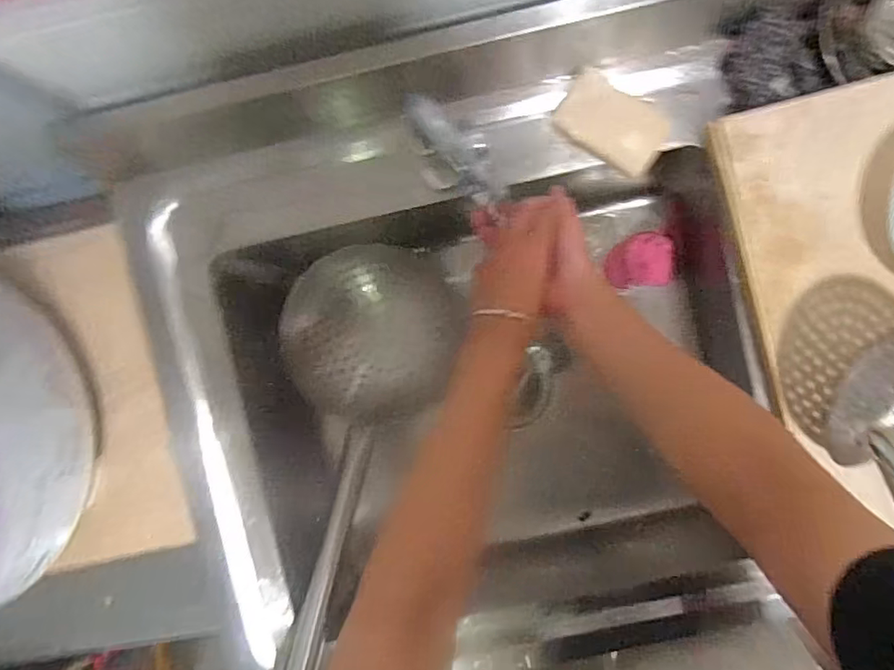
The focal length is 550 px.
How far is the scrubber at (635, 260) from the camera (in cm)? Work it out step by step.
Opposite edges: (603, 261), (676, 261)
Actual size ~ 9.1 cm
Size in the image = 676 - 603 = 73 px
Depth = focal length * actual size / size in the image = 550 * 9.1 / 73 = 68.6 cm
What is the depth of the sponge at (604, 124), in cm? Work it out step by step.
Opposite edges: (567, 88), (666, 150)
Actual size ~ 10.8 cm
Size in the image = sqrt((666 - 567)**2 + (150 - 88)**2) = 117 px
Depth = focal length * actual size / size in the image = 550 * 10.8 / 117 = 50.8 cm
